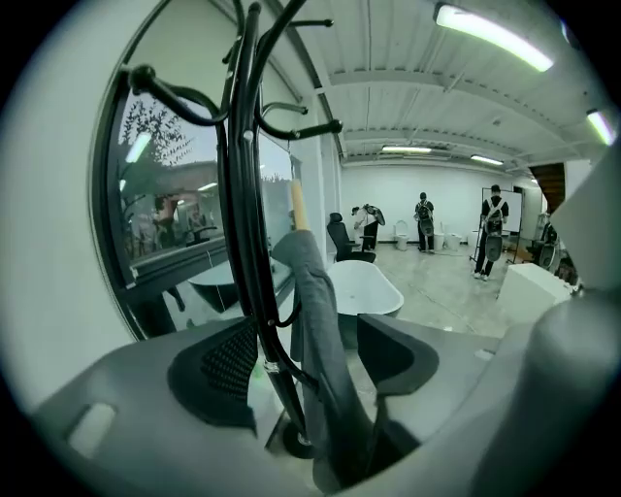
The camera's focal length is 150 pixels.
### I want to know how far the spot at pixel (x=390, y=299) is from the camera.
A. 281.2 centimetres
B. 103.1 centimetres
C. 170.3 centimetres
B.

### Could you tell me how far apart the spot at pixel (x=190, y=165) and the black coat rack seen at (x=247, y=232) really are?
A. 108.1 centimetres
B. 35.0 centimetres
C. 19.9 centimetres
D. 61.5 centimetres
D.

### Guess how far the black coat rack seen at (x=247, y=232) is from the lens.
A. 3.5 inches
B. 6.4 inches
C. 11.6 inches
B.

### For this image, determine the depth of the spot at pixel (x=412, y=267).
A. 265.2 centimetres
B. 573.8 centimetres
A.

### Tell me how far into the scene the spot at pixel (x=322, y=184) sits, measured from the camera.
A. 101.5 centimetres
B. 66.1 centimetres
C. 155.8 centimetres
C.

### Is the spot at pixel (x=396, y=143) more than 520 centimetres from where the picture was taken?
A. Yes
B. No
B.

